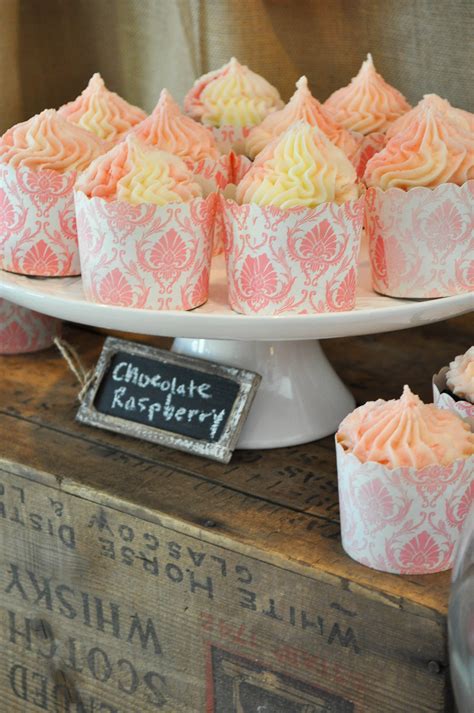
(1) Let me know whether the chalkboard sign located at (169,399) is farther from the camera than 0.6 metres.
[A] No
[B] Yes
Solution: B
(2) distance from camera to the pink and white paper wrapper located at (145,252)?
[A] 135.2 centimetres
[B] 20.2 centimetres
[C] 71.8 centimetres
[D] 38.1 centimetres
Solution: C
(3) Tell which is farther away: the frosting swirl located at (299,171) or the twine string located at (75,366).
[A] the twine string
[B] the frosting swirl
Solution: A
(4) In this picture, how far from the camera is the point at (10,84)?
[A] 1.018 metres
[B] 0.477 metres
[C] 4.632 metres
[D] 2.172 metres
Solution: A
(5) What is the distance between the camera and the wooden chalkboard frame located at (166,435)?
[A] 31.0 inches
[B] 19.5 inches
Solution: A
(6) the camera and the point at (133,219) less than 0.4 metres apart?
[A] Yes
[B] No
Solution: B
